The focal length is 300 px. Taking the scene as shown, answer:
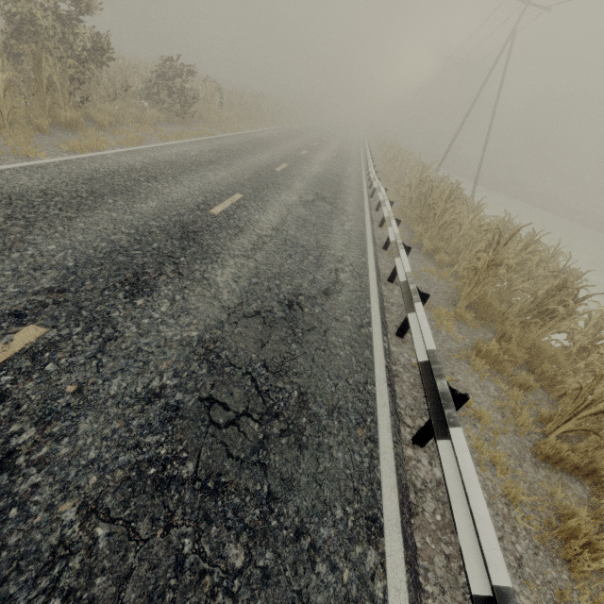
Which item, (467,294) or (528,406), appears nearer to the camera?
(528,406)

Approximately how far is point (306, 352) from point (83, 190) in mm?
5183

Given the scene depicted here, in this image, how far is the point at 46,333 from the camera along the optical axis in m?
2.88

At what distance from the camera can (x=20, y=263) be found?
3531 mm

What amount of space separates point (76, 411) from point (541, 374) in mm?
6800

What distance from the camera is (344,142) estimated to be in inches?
1207

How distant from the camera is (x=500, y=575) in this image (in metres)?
1.70

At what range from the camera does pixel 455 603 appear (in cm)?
235

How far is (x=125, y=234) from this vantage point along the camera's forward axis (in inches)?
185

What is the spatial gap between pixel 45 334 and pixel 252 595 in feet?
9.17

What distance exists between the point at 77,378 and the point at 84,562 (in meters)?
1.38

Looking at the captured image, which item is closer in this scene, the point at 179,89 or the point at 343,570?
the point at 343,570

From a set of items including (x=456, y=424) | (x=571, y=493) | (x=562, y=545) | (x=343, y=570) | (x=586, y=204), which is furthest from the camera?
(x=586, y=204)

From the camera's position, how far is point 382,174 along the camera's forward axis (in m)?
21.4

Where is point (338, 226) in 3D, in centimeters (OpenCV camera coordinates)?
(100, -206, 828)

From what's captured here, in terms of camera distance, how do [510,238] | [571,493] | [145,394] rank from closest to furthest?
[145,394], [571,493], [510,238]

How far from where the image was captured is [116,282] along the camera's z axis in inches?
147

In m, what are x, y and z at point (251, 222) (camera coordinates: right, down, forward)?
(-1.10, -1.74, 6.58)

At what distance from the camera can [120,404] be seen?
2559 millimetres

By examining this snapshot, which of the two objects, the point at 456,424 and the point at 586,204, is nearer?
the point at 456,424

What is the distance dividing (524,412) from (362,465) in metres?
3.13

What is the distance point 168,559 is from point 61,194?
5794 mm
